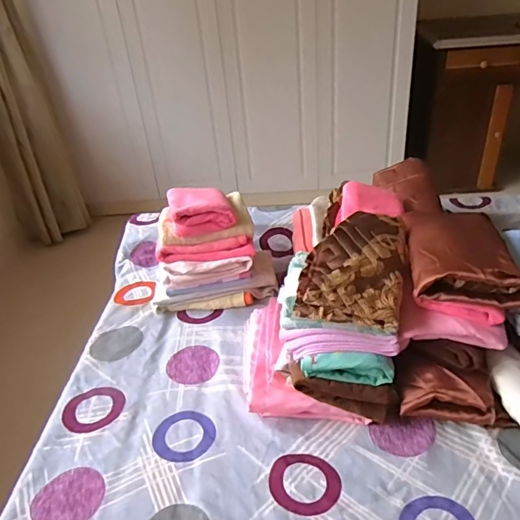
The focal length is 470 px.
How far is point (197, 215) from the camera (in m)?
0.92
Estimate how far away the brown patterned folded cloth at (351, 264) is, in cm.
72.7
